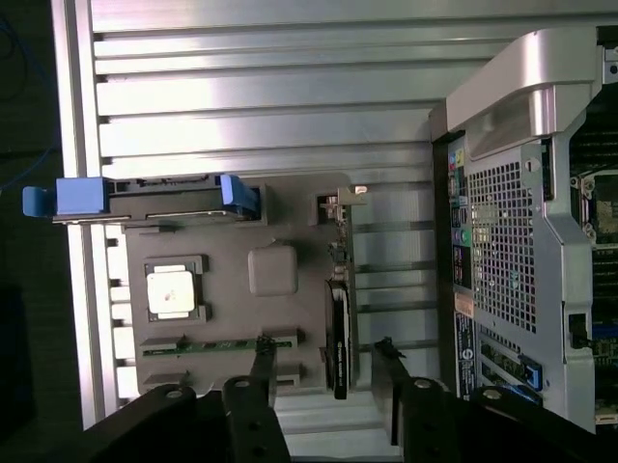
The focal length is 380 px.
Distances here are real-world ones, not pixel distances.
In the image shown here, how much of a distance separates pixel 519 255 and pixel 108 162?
371mm

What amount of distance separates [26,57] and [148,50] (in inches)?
46.19

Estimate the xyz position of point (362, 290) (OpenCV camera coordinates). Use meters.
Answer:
(0.054, 0.055, 0.379)

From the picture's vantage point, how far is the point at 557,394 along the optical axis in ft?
0.72

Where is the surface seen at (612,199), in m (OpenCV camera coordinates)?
(0.290, -0.035, 0.358)

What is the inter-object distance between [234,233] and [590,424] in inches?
11.72

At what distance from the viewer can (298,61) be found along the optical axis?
372 mm

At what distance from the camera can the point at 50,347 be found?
1.20 m

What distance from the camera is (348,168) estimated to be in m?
0.38

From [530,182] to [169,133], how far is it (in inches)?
12.38

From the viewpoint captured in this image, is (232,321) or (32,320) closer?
(232,321)

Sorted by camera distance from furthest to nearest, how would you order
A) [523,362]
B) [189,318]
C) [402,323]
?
[402,323]
[189,318]
[523,362]

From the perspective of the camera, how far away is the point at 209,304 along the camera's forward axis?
36.9 centimetres

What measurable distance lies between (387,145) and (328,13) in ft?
0.46

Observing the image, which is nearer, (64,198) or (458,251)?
(64,198)

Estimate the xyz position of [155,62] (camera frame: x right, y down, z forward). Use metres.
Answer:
(-0.149, -0.171, 0.370)

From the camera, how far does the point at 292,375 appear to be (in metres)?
0.35

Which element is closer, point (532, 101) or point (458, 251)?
point (532, 101)

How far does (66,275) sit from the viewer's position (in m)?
1.20

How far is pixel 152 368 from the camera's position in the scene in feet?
1.21

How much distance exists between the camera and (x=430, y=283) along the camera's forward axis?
379mm

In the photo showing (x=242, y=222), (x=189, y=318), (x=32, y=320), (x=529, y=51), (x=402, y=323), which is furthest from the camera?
(x=32, y=320)

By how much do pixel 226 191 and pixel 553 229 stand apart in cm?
18.7
